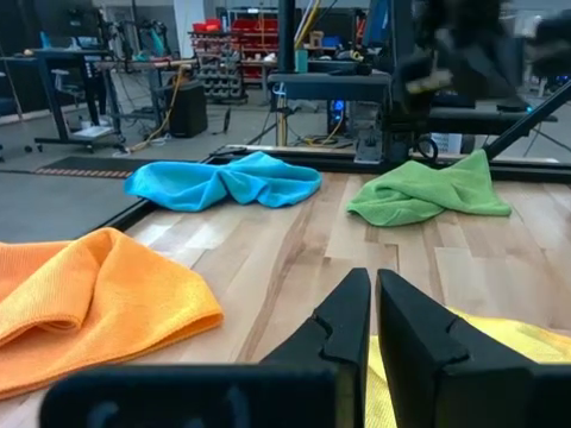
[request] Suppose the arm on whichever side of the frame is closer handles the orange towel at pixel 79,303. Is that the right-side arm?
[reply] no
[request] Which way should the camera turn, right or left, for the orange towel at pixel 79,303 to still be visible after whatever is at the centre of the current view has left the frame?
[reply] left
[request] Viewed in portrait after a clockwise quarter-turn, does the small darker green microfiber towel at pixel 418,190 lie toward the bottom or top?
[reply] bottom
